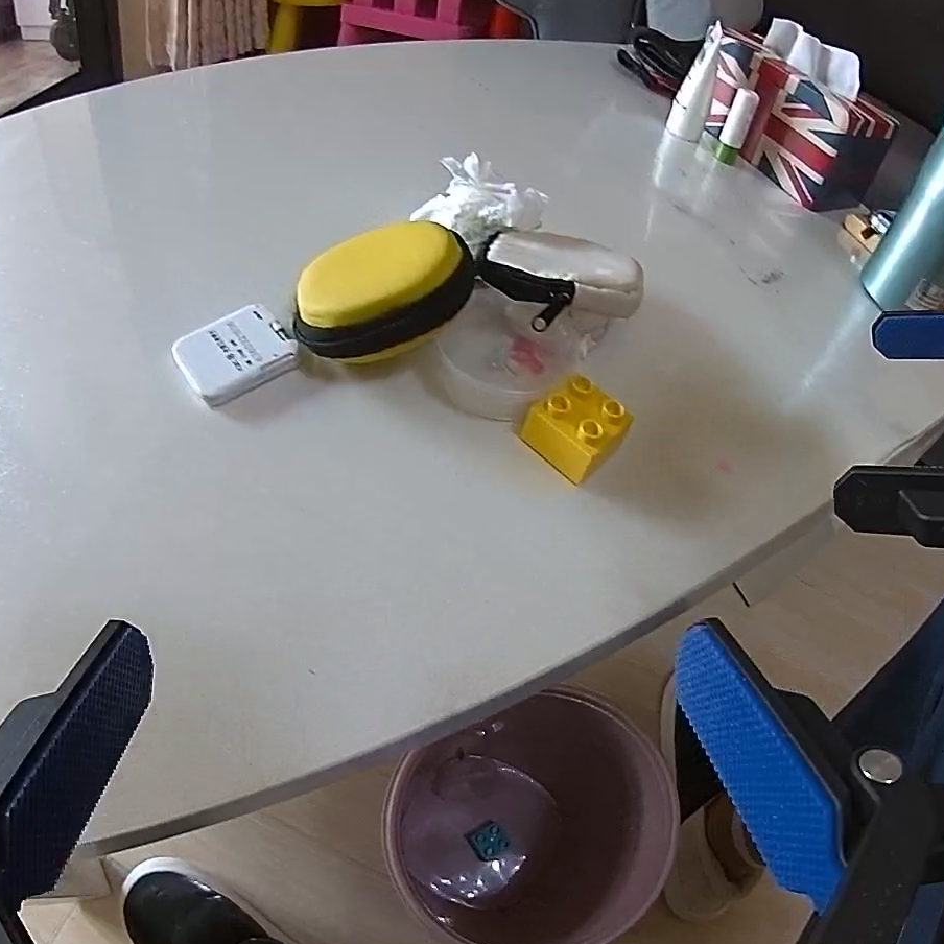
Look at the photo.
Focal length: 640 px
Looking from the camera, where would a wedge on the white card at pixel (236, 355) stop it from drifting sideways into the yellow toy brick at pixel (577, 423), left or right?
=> right
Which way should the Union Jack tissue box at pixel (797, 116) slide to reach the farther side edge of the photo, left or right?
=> left
